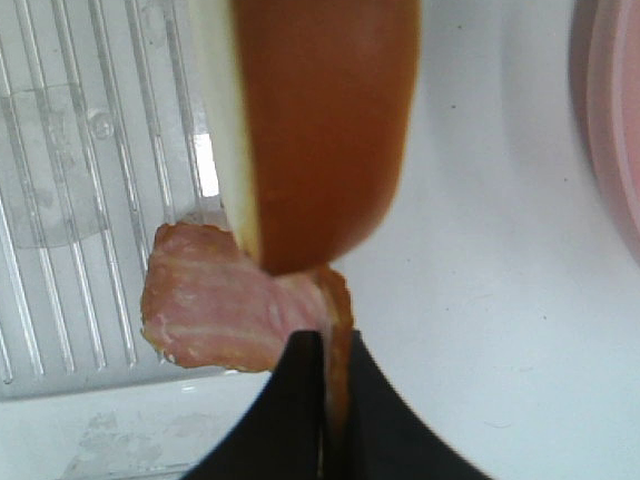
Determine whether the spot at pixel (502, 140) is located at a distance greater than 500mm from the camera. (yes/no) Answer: No.
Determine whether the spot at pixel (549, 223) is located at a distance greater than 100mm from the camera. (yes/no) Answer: Yes.
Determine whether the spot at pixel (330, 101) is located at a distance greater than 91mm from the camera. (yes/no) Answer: No.
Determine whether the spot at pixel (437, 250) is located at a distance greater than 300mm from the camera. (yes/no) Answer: No.
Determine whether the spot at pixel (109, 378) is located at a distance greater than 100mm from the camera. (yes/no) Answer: Yes.
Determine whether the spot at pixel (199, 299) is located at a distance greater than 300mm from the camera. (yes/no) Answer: No.
